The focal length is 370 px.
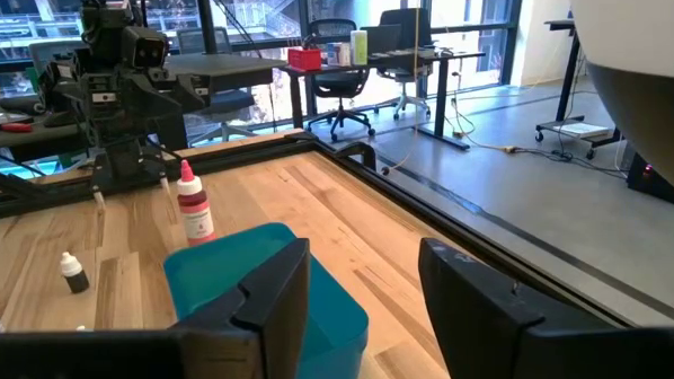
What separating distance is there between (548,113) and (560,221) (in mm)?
2303

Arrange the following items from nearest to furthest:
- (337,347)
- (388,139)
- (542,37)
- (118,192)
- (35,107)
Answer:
(337,347)
(118,192)
(35,107)
(388,139)
(542,37)

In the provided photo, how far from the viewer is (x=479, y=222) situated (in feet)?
6.92

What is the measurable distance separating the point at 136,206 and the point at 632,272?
2.02 m

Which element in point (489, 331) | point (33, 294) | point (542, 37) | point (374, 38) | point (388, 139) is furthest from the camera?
point (542, 37)

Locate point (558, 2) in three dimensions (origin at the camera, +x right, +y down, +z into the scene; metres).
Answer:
(2.824, -2.381, 4.641)

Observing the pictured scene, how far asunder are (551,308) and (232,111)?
3362 mm

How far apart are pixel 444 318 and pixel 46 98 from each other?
87.5cm

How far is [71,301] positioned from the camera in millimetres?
394

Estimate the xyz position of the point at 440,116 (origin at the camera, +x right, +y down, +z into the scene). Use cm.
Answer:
(95.3, -67.2, 338.9)

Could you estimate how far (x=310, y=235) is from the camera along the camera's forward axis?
1.634ft

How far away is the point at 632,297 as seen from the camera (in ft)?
5.02

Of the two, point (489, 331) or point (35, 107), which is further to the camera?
point (35, 107)

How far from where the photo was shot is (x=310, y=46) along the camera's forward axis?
8.043 feet

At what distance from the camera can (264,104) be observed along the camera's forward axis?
140.40 inches

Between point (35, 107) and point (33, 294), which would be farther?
point (35, 107)

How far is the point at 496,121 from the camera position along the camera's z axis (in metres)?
3.75

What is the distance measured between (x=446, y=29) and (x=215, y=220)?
14.853 feet

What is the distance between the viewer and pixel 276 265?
0.09 meters

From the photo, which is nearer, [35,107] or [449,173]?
[35,107]

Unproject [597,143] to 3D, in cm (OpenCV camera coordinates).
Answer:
(203.2, -35.6, 283.9)

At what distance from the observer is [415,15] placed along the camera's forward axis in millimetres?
2814

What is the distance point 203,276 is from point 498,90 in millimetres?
5320
